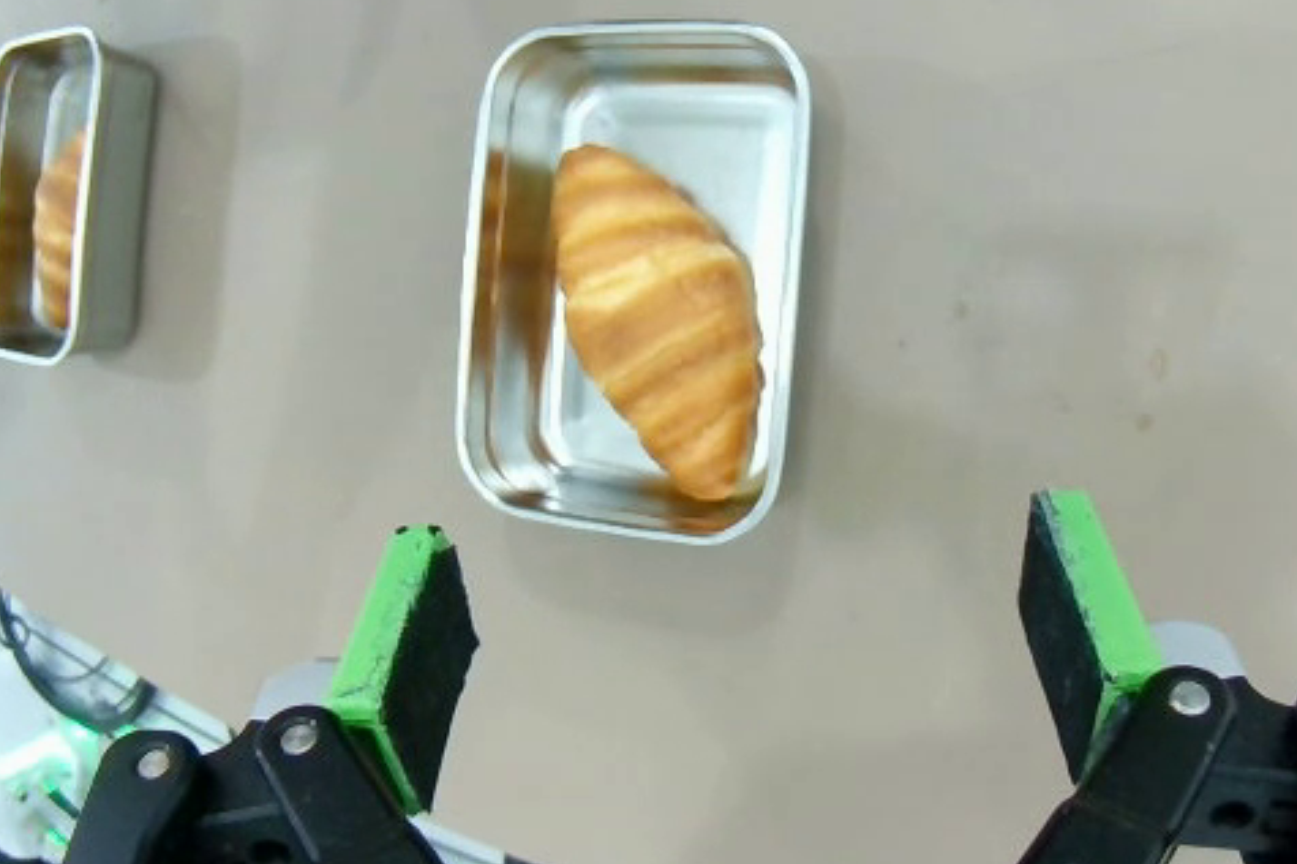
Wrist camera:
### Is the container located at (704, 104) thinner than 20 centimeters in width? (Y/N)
Y

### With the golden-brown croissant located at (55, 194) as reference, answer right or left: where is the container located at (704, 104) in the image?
right

